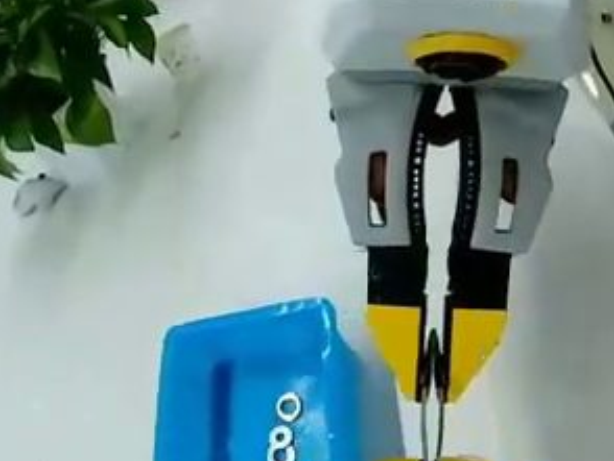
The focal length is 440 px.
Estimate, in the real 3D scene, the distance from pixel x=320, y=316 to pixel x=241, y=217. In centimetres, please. ~18.2 centimetres.
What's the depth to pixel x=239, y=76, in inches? ~24.4 inches.
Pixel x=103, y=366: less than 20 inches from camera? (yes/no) Yes.
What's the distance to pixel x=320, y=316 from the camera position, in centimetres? ~25.7 centimetres.
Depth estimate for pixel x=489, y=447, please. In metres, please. ~0.212 metres.
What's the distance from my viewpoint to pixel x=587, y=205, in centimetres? ~28.4 centimetres.
